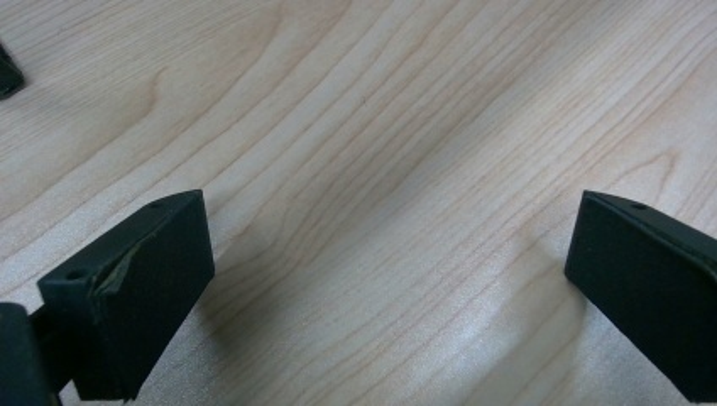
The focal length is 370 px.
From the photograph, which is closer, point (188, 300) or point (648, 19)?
point (188, 300)

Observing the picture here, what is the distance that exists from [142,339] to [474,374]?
74mm

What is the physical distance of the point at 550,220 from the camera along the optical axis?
107 mm

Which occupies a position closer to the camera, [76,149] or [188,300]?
[188,300]

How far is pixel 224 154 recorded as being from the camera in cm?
11.7

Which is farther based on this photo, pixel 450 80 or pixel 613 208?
pixel 450 80

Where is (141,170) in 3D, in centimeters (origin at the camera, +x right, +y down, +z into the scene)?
(-6.9, -1.1, 11.5)

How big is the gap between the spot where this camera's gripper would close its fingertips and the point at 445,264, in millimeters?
23

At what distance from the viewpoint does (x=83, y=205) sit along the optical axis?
0.110m

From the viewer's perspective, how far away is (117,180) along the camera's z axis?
0.114 m

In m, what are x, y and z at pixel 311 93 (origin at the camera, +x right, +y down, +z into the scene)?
(-0.016, -0.038, 0.128)

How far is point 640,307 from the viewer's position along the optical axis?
0.232 ft

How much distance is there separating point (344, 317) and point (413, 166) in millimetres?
50

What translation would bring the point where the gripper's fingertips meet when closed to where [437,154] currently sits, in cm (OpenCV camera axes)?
(1.5, -1.7, 0.5)

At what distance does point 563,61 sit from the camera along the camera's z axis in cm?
13.3

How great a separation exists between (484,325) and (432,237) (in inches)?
1.06

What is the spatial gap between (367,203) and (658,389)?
0.086m

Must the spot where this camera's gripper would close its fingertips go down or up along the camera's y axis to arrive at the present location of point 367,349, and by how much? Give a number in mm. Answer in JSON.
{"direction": "down", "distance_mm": 35}

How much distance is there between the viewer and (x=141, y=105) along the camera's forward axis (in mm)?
126

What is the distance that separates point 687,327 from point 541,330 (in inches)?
1.40

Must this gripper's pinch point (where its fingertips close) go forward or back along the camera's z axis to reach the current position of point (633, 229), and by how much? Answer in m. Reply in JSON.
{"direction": "back", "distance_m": 0.041}

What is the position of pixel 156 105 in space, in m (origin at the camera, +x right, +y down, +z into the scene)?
(-0.070, -0.034, 0.126)

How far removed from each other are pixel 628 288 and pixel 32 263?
149mm

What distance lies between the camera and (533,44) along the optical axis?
13.7cm

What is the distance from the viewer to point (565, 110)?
0.124 meters
